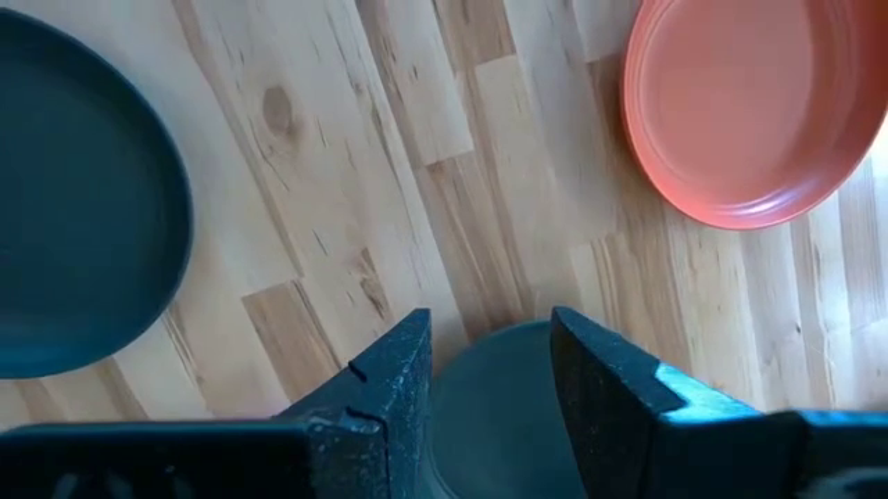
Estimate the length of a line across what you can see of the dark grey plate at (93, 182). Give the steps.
Real size ≈ 17.1 cm
Edges: (95, 54), (95, 359)
Size in pixels = 359 - 54 = 305 px
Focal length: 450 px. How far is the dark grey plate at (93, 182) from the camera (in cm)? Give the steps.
Distance = focal length * real size / size in pixels = 450 * 17.1 / 305 = 25.2 cm
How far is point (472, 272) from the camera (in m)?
0.315
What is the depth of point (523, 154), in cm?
30.4
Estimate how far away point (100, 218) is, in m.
0.265
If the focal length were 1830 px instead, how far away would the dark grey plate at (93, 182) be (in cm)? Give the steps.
Distance = focal length * real size / size in pixels = 1830 * 17.1 / 305 = 102.6 cm
